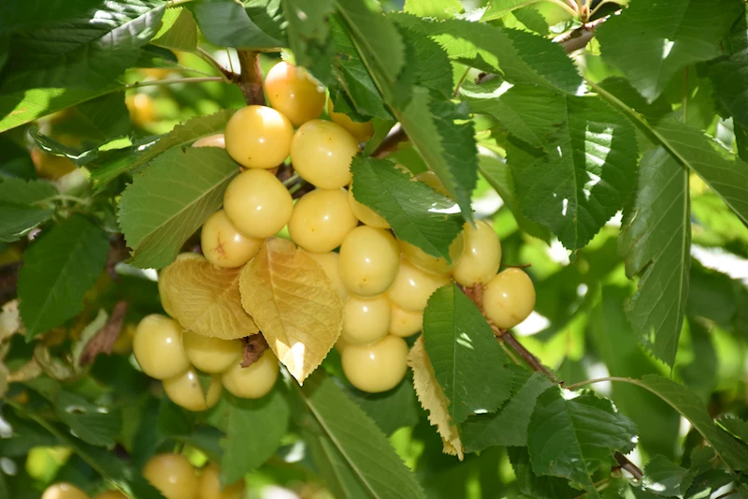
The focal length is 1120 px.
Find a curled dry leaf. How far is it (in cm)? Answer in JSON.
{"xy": [292, 304], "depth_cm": 34.8}
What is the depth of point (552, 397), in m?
0.363
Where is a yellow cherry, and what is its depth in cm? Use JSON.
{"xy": [258, 137], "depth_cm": 34.6}
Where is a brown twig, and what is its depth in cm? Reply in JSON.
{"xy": [251, 77], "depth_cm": 36.5}
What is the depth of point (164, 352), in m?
0.391
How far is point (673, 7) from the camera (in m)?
0.334
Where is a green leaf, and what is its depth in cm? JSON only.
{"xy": [657, 252], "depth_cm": 38.0}
